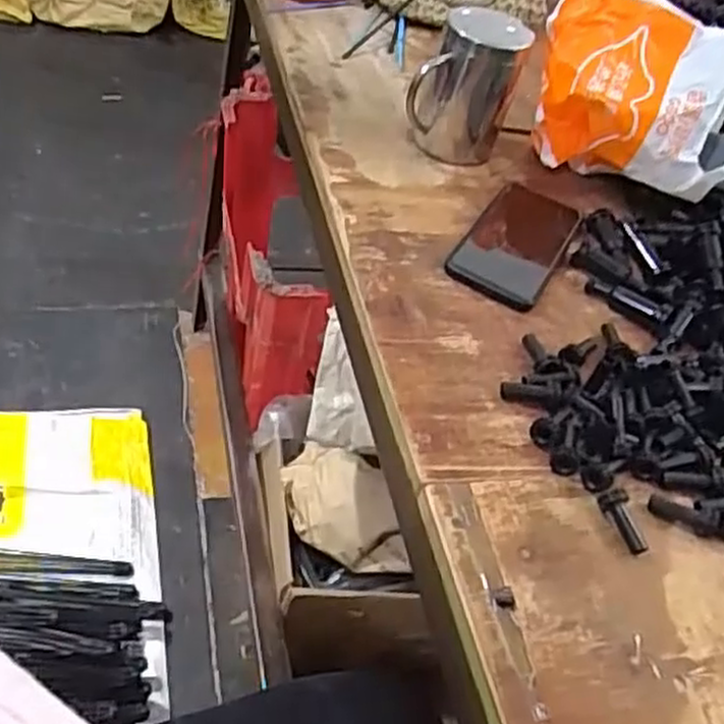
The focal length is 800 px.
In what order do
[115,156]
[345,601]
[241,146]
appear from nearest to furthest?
[345,601] → [241,146] → [115,156]

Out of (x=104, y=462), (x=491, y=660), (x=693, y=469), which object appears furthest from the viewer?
(x=104, y=462)

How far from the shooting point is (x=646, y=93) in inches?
26.89

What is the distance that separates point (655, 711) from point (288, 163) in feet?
3.29

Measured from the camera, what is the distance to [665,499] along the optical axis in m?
0.51

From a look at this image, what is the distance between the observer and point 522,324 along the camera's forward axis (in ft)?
1.97

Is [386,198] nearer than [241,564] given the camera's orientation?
Yes

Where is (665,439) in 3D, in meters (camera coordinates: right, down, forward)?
(0.195, 0.049, 0.533)

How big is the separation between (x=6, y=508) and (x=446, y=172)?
0.85 metres

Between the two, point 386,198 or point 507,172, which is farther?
point 507,172

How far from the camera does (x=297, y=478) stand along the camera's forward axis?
1033 millimetres

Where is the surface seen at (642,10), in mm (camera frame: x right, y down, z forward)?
(244, -307, 697)

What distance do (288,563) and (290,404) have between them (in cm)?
22.1

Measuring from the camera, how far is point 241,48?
1.08 m

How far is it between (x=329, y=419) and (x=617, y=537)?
0.45m

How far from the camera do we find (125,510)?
120.6 centimetres

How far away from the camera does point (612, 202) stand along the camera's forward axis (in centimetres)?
72.7

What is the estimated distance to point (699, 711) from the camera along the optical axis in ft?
1.38

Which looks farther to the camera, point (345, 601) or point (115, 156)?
point (115, 156)

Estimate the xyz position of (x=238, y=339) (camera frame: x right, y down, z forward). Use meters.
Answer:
(-0.212, -0.039, 1.362)

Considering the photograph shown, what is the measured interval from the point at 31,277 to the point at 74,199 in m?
0.22

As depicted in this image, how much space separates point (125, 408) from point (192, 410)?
0.12 m

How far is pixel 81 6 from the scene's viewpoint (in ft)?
6.89
